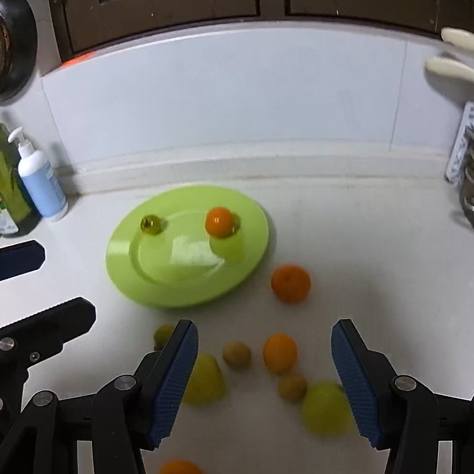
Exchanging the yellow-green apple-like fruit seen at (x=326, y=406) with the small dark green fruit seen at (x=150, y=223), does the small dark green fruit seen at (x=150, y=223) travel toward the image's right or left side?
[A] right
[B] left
[A]
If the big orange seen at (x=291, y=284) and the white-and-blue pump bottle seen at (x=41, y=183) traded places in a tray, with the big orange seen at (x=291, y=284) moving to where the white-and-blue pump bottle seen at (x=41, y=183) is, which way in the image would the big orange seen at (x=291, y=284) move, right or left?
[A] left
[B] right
[A]
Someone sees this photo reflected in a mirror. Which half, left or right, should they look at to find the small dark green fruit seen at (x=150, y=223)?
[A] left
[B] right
[B]
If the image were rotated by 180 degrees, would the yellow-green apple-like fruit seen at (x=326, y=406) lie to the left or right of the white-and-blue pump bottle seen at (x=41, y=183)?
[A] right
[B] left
[B]
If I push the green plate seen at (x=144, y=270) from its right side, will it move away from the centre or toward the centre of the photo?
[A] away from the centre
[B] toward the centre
[A]
